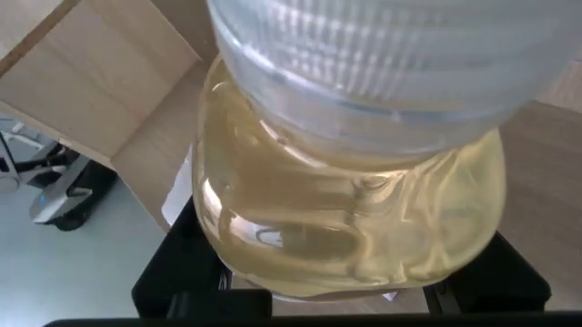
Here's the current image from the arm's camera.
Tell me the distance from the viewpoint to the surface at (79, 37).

Approx. 55.2 centimetres.

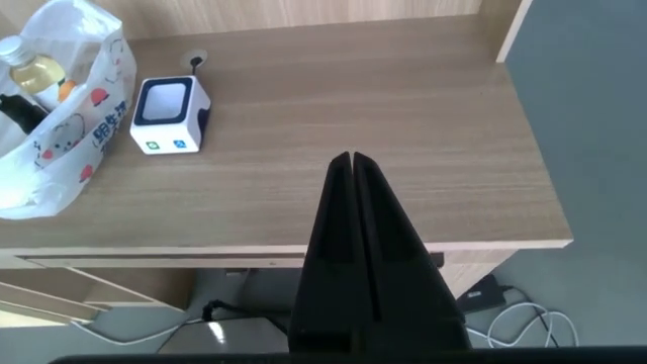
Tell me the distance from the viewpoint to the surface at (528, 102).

Approx. 141.8 centimetres.

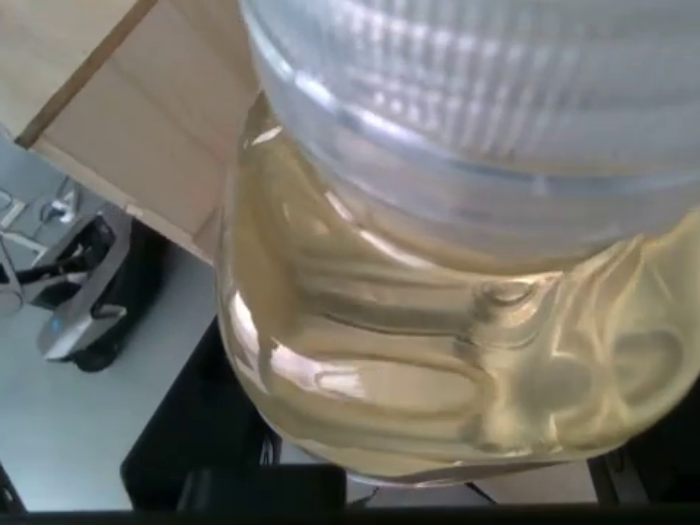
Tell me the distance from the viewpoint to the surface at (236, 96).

Approx. 71.4 centimetres.

